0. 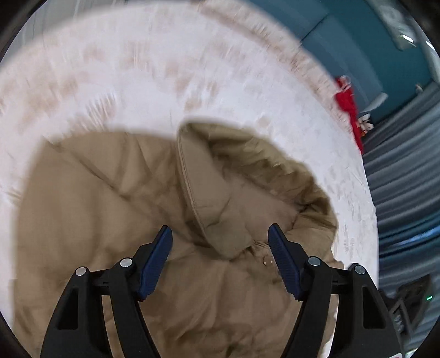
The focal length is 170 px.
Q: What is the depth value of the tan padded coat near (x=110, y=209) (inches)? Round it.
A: It's about 4 in away.
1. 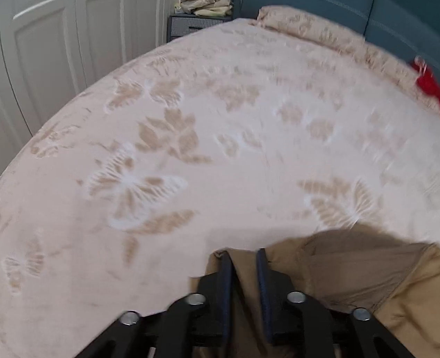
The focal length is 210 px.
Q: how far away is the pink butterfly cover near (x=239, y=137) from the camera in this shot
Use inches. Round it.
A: About 11 in.
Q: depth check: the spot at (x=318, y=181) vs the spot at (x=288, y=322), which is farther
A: My answer is the spot at (x=318, y=181).
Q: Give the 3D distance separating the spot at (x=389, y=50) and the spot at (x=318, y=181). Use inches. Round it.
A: Estimated: 62 in.
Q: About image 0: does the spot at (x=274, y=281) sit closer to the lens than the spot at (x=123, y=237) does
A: No.
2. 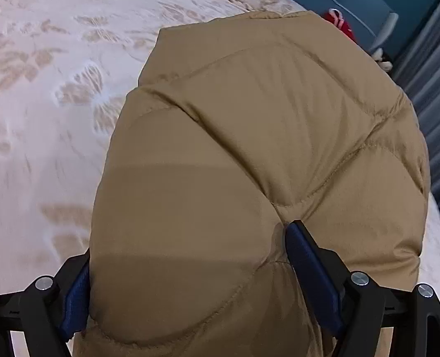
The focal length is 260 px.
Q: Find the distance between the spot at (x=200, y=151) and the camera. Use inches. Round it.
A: Close to 4 in.
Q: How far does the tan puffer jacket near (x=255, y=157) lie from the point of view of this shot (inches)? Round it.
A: Approximately 5 in.
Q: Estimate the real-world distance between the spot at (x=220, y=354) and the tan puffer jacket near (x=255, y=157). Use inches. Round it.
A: I'd say 3 in.
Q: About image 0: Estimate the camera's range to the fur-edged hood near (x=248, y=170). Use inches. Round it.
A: That's 8 in.
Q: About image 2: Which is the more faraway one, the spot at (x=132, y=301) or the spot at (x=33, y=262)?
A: The spot at (x=33, y=262) is further away.
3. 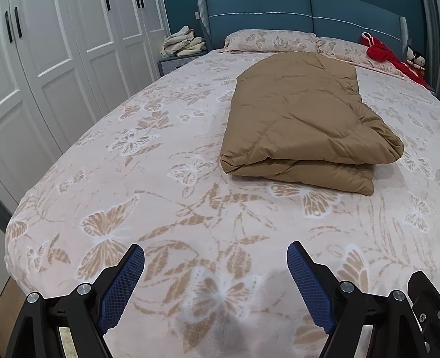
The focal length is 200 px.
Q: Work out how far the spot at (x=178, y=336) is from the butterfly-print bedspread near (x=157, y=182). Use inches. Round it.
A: Roughly 8 in.
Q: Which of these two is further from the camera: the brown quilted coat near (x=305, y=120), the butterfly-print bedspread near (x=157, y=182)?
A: The butterfly-print bedspread is farther.
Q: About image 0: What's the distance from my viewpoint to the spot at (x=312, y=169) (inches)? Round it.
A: I'd estimate 14 in.
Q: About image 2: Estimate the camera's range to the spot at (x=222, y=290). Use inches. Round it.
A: That's 4 in.
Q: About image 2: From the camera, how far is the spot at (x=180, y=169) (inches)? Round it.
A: About 4 in.
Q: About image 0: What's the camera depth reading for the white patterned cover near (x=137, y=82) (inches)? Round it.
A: Close to 8 in.
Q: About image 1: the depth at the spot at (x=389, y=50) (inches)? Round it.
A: Somewhere near 38 in.
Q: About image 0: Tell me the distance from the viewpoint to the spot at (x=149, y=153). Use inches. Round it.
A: 6 in.
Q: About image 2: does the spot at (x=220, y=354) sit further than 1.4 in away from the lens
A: Yes.
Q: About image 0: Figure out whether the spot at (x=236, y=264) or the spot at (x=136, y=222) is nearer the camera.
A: The spot at (x=136, y=222).
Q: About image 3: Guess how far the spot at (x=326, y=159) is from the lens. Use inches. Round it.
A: Depth: 9 in.
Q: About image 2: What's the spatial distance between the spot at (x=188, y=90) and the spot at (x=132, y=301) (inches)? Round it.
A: Straight line: 4 in.
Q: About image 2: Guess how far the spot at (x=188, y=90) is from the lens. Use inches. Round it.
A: Depth: 5 in.
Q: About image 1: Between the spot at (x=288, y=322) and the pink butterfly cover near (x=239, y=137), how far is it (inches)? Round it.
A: Just about 10 in.
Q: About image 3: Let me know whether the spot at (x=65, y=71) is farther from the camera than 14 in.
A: Yes.
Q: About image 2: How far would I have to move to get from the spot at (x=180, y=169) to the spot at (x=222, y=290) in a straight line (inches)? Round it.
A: That's roughly 2 in.
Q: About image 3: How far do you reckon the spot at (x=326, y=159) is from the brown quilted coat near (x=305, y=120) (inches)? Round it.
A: approx 2 in
